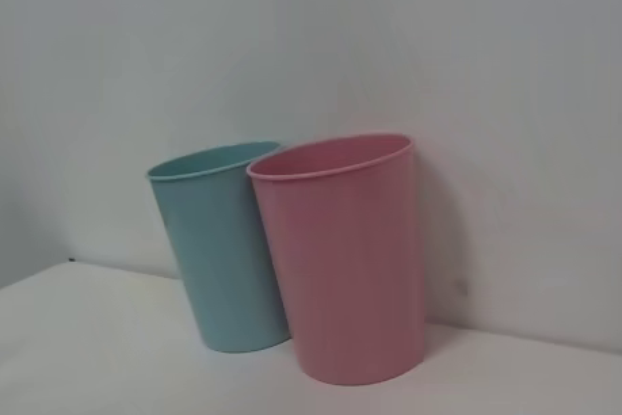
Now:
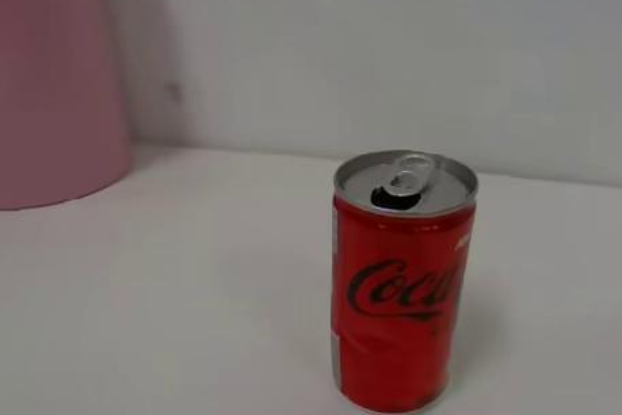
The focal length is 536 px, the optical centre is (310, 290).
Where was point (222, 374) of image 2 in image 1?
out of view
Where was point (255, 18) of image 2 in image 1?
[541, 242]
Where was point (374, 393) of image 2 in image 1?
out of view
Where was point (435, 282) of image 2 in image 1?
out of view
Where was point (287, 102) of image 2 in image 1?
[566, 304]
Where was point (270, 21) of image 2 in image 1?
[555, 244]
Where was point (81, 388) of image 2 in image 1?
out of view
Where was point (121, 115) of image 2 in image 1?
[424, 311]
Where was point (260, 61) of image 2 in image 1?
[544, 273]
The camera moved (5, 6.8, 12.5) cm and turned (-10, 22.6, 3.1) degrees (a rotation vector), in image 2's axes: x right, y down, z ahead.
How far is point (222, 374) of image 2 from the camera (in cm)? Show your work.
Match in image 1: out of view, so can't triangulate
Depth ≈ 25.4 cm
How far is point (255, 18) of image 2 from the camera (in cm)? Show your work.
Match in image 1: (541, 242)
Lens distortion: small
With the camera's turn undone = (541, 242) rotated by (10, -22.6, -3.1) degrees = (315, 146)
Shift in y = 146 − 18 = 128 px
Pixels from centre = 146 − 290 = -144 px
Depth = (focal length × move down − pixels from centre × move ahead) / shift = (536 × 6.8 − (-144) × 12.5) / 128 = (3644.8 − (-1800)) / 128 = 5444.8 / 128 = 42.5 cm
